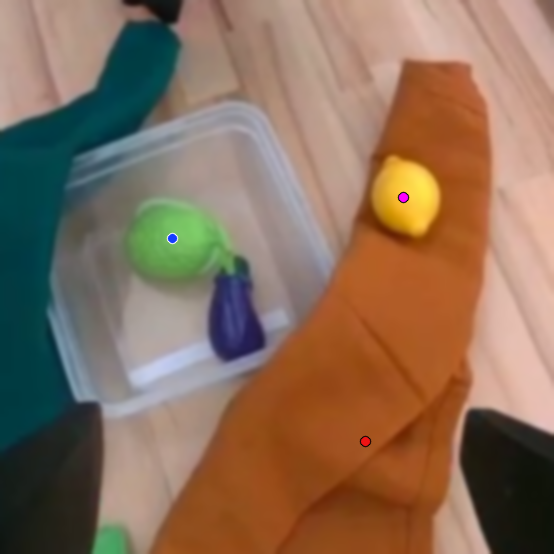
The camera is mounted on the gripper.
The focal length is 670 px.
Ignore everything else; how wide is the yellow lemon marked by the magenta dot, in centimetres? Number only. 4.9
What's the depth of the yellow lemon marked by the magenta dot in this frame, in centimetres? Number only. 43.9
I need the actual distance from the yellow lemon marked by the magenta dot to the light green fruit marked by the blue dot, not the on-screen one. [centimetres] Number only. 15.4
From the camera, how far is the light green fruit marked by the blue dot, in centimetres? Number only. 43.4
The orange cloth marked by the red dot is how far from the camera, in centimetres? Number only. 38.7
